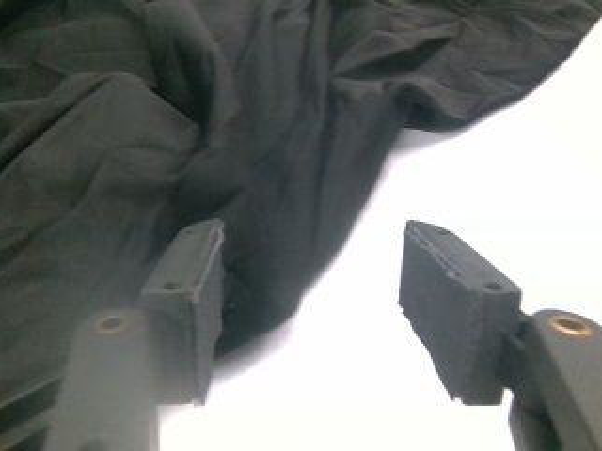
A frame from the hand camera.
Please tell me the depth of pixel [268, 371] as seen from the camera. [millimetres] about 130 mm
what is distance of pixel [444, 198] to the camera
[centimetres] about 17.4 cm
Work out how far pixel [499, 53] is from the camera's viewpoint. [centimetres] about 23.5 cm
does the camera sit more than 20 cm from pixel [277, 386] no
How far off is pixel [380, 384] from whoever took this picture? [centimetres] about 12.9 cm
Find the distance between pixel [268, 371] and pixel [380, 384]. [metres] about 0.036 m
